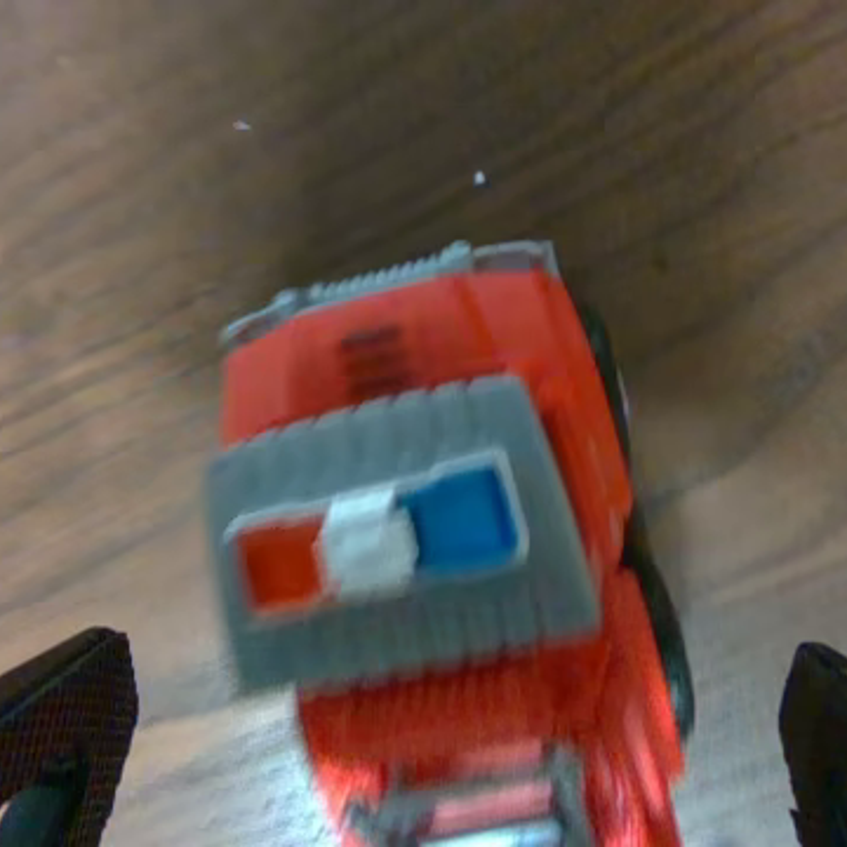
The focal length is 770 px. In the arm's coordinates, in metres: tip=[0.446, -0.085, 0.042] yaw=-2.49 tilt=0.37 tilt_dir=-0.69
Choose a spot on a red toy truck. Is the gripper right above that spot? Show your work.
Red toy truck: at (422, 554)
Spot straight below the gripper: (445, 700)
Gap right in the image ≈ -0.002 m
Gap up in the image ≈ 0.023 m
Image right, in the arm's axes = (cos(yaw), sin(yaw)) = (cos(-2.49), sin(-2.49)) = (-0.795, -0.606)
Image up, in the arm's axes = (-sin(yaw), cos(yaw)) = (0.606, -0.795)
Move = gap right · image right + gap up · image up = -0.002 · (-0.795, -0.606) + 0.023 · (0.606, -0.795) = (0.016, -0.017) m
Target = tip + move = (0.446, -0.085) + (0.016, -0.017) = (0.462, -0.102) m
Distance to move = √(0.016² + (-0.017)²) = 0.023 m
Lined up (within 0.02 m)? 0.023 ≥ 0.02, so no
